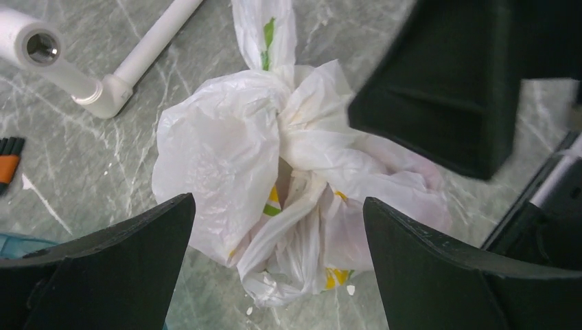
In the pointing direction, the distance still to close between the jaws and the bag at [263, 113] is nine centimetres.
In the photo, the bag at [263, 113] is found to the left of the gripper.
